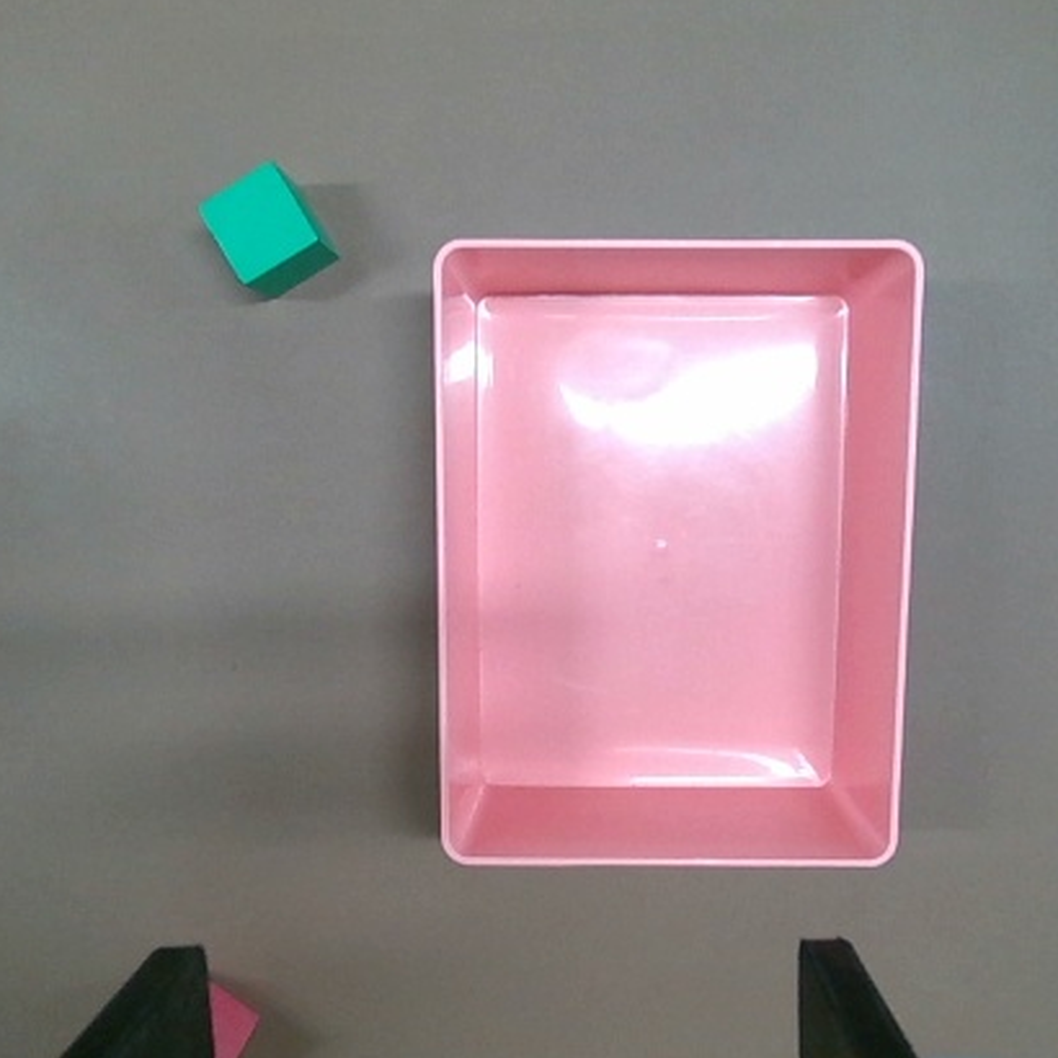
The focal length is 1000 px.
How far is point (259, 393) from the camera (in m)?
0.60
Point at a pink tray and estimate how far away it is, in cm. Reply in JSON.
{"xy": [677, 421], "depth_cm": 59.5}
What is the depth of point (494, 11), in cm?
56.5
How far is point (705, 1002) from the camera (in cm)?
64.6
